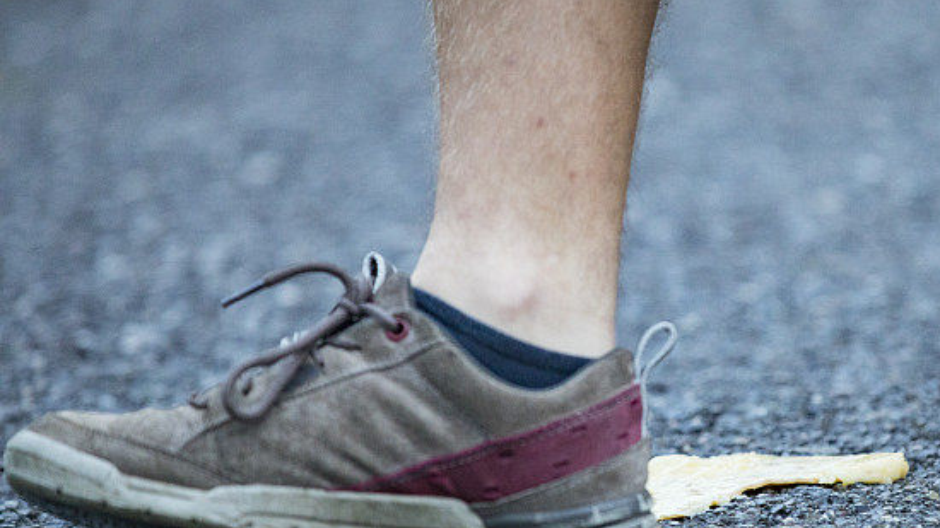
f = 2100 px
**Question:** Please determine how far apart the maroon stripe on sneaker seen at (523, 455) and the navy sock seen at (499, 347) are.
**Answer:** 4.8 cm

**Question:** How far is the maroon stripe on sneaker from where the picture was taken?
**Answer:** 89.6 cm

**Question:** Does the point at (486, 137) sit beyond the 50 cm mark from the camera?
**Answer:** Yes

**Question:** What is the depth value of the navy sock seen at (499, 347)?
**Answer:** 90.4 cm

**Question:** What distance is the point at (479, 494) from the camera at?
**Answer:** 89.8 cm

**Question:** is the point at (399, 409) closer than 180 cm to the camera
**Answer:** Yes

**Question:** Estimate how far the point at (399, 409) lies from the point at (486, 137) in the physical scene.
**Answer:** 12.5 cm

